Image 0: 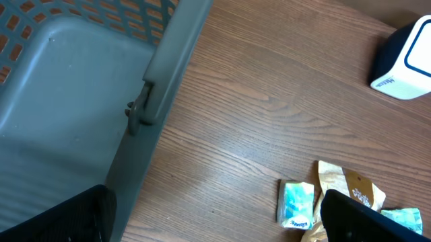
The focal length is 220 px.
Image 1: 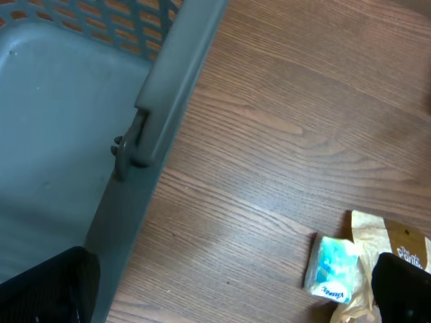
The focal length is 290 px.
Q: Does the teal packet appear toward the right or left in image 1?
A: Right
